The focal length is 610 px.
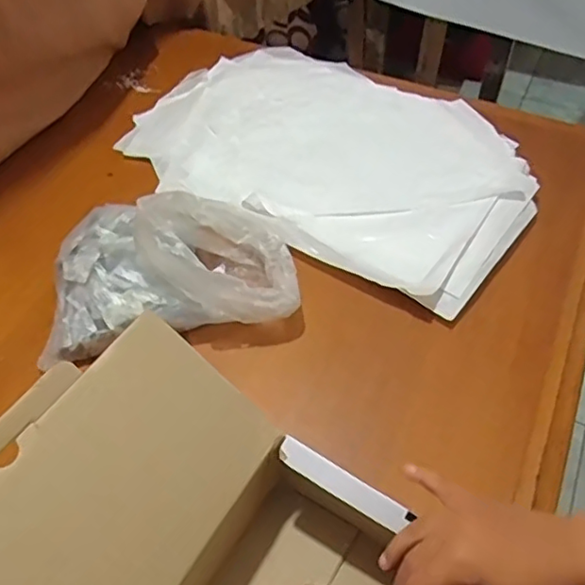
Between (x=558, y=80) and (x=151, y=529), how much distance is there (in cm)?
225.8

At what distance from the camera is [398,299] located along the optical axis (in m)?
0.669

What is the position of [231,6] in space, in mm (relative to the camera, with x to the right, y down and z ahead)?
(-114, -537, 1144)

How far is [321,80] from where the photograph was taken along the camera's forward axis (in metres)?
0.907

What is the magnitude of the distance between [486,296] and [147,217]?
373 millimetres

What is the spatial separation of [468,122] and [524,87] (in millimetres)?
1636

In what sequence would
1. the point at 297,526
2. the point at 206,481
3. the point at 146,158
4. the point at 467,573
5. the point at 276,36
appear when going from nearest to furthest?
1. the point at 467,573
2. the point at 206,481
3. the point at 297,526
4. the point at 146,158
5. the point at 276,36

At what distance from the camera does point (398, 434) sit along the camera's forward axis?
61.3cm

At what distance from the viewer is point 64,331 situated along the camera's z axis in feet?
2.071

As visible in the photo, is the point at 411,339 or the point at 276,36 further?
the point at 276,36

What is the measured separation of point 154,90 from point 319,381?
1.799 ft

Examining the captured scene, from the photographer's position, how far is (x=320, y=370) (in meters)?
0.647

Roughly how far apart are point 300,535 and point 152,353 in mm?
214

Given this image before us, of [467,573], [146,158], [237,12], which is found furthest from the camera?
[237,12]

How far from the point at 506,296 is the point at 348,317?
0.178 metres

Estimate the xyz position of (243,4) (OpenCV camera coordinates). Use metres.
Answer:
(-0.094, -0.557, 1.180)

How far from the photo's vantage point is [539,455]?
58.1 cm

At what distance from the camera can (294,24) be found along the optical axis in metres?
1.982

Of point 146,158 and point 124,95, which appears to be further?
point 124,95

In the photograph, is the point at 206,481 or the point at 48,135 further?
the point at 48,135

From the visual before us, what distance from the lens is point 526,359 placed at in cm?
64.5

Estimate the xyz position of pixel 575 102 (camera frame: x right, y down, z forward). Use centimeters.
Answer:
(104.0, -70.0, 224.8)

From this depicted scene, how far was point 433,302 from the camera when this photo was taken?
0.660 m
